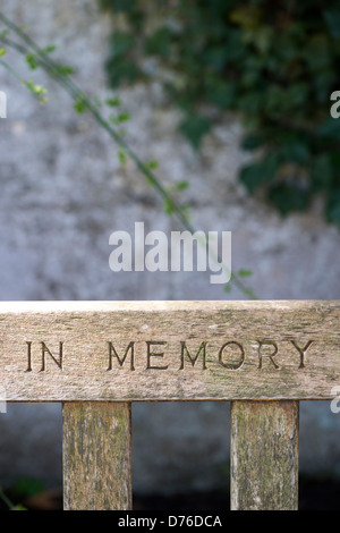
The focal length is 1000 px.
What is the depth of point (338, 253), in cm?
137.2
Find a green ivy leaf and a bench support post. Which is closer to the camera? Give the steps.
Green ivy leaf: at (195, 128), depth ≈ 134.0 cm
Bench support post: at (264, 455), depth ≈ 78.8 cm
Compare the depths: 78.8 < 134.0
Answer: bench support post
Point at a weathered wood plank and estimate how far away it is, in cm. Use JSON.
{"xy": [96, 456], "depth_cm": 78.8}
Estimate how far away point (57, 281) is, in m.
1.372
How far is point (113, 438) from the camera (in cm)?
78.7
